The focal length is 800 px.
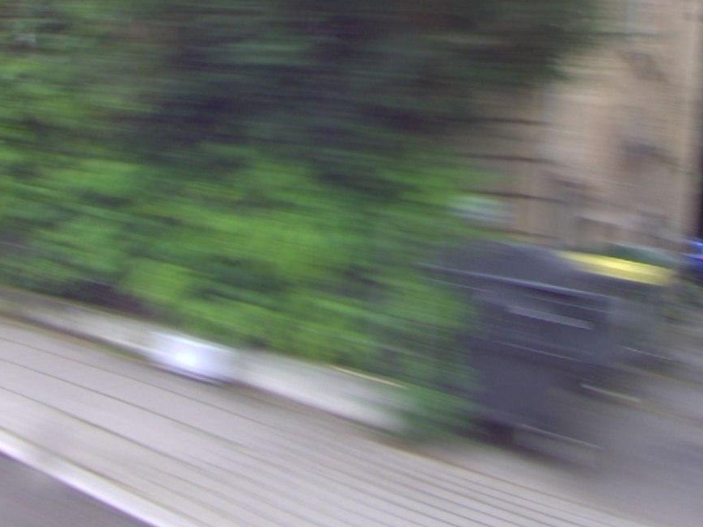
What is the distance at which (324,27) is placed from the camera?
6.93 meters

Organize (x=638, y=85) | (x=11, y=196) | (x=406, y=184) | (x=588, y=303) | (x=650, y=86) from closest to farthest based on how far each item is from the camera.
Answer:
1. (x=588, y=303)
2. (x=406, y=184)
3. (x=11, y=196)
4. (x=638, y=85)
5. (x=650, y=86)

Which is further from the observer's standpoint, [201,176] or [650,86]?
[650,86]

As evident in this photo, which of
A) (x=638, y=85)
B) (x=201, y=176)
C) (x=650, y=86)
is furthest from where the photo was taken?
(x=650, y=86)

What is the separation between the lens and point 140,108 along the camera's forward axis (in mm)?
6500

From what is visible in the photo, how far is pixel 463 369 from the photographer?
598 cm

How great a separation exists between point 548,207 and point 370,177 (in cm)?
393

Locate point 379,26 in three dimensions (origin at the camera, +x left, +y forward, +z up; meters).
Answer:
(-0.21, 6.28, 1.79)

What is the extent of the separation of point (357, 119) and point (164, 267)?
1948 millimetres

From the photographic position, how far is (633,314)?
825 centimetres

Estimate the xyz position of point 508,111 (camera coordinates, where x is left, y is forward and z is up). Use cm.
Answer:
(-143, 777, 138)

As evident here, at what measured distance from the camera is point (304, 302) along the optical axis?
19.9 ft

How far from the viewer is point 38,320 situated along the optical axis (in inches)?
292

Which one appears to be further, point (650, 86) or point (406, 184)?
point (650, 86)

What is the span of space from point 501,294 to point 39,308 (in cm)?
435

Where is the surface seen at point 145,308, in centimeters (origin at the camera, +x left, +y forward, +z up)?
(190, 722, -41)

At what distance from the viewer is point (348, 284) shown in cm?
645

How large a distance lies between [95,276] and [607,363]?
16.3 ft

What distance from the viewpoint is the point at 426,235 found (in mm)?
6086

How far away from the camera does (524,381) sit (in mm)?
5861

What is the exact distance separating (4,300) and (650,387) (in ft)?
23.1

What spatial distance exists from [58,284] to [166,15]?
3.00 metres

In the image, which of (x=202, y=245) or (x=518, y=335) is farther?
(x=202, y=245)
